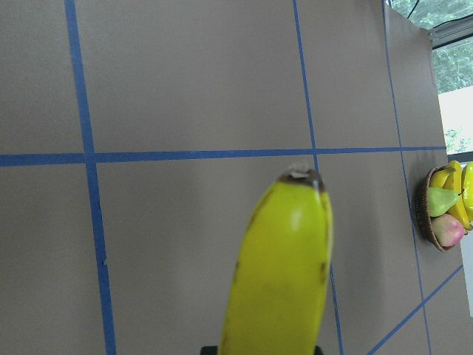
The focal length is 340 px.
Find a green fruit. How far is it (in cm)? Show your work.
Pixel: (440, 199)
Endpoints: (443, 188), (443, 213)
Apparent span = 213 - 188 = 25 px
Actual span ≈ 6.2 cm
Depth = focal length × actual span / apparent span = 340 × 6.2 / 25 = 84.3 cm
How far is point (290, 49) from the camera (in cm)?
59.0
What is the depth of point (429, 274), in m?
0.924
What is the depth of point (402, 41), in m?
0.975
